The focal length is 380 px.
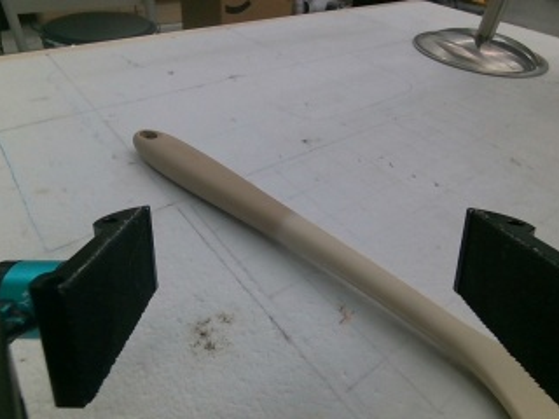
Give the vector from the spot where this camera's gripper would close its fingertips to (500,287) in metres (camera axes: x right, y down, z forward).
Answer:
(0.043, 0.011, -0.026)

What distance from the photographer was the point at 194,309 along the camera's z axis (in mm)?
152

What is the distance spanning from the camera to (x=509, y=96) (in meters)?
0.358

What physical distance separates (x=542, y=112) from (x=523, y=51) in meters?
0.145

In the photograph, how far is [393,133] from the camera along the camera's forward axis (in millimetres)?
283

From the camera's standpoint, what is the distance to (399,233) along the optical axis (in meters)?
0.200

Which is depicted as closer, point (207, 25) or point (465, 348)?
point (465, 348)

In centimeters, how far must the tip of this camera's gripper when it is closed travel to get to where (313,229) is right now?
6.3

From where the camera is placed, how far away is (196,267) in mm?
169

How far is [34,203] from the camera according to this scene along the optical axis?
190mm

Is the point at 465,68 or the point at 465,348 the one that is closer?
the point at 465,348

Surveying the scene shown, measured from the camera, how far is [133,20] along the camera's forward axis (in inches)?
42.71

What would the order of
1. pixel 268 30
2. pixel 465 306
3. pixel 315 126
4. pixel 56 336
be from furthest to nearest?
pixel 268 30, pixel 315 126, pixel 465 306, pixel 56 336

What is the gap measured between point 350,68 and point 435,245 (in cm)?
23.9

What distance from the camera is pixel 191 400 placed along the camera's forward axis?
12.5 centimetres

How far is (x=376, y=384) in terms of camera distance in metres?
0.136

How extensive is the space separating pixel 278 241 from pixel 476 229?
0.104 meters

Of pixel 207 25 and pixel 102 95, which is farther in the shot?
pixel 207 25

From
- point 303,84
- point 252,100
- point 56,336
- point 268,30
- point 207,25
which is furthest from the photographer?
point 207,25

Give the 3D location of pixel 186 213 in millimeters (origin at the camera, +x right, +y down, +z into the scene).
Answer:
(-49, 2, 195)

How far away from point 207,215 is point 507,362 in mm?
142

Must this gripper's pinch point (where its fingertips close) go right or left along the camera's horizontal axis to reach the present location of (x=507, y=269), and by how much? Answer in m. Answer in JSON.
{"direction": "right", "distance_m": 0.043}

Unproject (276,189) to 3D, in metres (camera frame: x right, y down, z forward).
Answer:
(-0.002, -0.012, 0.218)

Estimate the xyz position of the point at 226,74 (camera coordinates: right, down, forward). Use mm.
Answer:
(-48, -122, 339)

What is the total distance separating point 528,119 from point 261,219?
27.4 cm

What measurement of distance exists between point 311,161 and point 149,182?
3.95 inches

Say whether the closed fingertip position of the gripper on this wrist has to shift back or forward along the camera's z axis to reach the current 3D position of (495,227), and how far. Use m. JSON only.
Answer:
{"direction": "back", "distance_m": 0.024}
